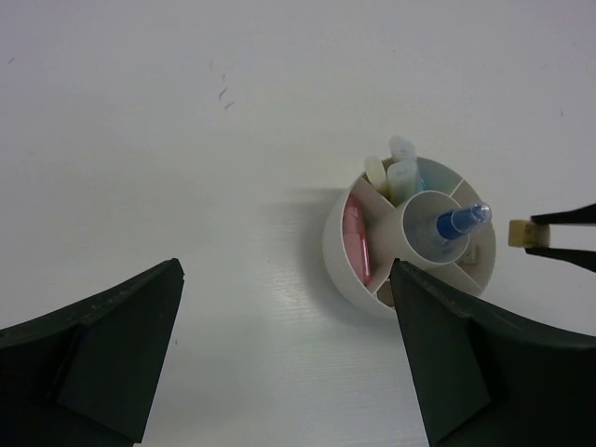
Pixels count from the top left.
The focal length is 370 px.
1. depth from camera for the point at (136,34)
Around 41.7 centimetres.
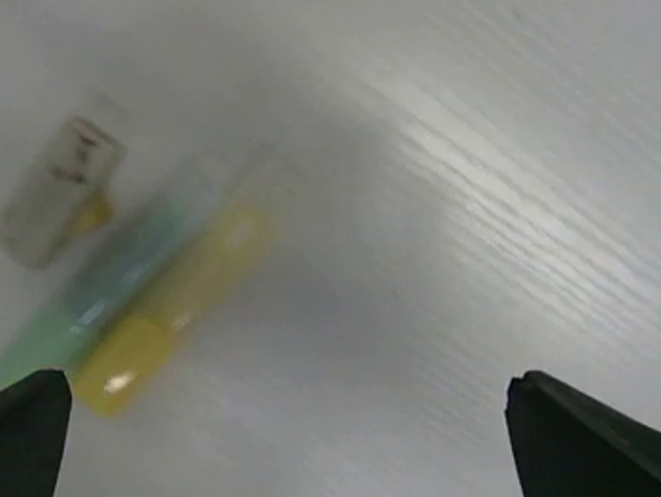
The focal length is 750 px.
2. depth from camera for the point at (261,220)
Around 27.8 centimetres.
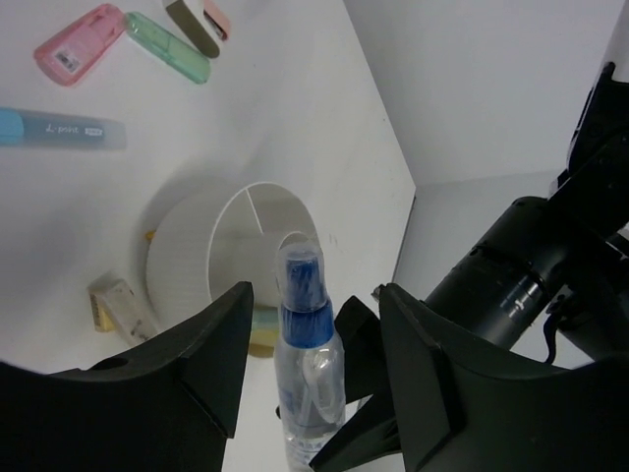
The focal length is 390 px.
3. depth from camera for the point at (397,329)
Around 11.7 centimetres.
